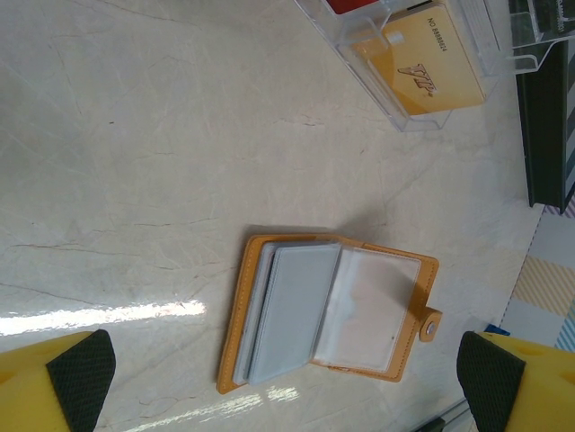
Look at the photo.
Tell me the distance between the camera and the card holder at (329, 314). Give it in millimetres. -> 262 mm.
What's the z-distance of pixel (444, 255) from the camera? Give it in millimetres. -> 396 mm.
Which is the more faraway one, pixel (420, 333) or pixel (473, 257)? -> Pixel (473, 257).
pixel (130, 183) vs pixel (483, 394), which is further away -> Pixel (130, 183).
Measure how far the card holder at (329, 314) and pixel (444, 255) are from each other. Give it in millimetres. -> 202 mm.
